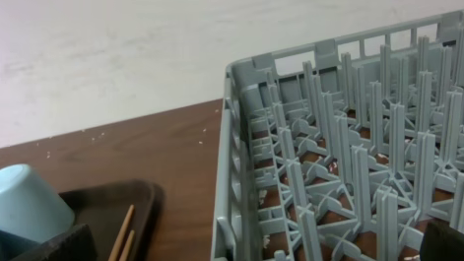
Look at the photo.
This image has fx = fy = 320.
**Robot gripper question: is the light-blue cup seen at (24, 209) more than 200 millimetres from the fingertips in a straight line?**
yes

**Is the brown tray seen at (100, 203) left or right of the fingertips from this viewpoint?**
left

